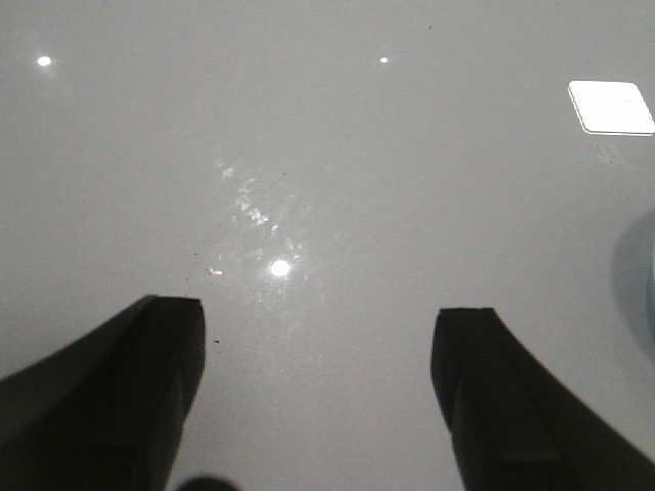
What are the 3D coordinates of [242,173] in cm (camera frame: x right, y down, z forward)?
(-7.1, -4.1, 41.2)

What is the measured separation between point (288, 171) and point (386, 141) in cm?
9.2

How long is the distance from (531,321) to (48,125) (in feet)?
1.378

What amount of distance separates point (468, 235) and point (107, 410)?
1.109 feet

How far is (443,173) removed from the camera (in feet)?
1.375

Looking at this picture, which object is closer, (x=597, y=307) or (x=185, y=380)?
(x=185, y=380)

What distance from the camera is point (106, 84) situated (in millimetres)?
471

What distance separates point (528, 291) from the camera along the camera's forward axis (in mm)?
358

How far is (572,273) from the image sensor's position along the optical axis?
36.7 cm

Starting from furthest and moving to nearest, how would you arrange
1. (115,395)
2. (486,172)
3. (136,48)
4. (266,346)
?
(136,48), (486,172), (266,346), (115,395)

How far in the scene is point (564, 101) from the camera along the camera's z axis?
476 mm

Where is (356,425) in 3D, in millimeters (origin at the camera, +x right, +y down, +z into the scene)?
(17, 121, 302)

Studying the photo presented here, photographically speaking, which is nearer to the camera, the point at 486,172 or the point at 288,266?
the point at 288,266

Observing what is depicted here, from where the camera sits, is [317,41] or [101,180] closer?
[101,180]

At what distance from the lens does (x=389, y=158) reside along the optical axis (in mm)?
427

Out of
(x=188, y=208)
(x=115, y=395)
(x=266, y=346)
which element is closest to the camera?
(x=115, y=395)

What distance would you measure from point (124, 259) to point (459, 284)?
0.788 ft

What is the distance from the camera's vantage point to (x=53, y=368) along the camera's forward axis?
8.1 cm

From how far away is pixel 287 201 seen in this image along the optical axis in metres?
0.397

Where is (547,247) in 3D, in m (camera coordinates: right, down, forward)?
(0.165, 0.018, 0.380)

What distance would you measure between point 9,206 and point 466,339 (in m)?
0.397

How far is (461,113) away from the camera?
46.3 centimetres

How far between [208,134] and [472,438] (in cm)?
39.2
